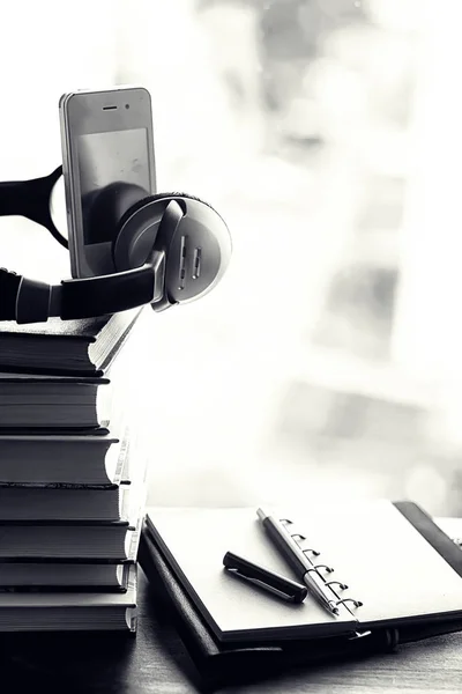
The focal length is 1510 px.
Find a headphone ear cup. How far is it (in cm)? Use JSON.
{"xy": [142, 227], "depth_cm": 93.5}
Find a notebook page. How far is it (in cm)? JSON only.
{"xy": [226, 591], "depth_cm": 90.3}
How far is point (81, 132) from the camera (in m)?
0.953
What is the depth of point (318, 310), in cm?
115.0
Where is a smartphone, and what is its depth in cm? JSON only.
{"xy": [103, 169], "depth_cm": 96.7}
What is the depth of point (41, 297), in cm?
83.9
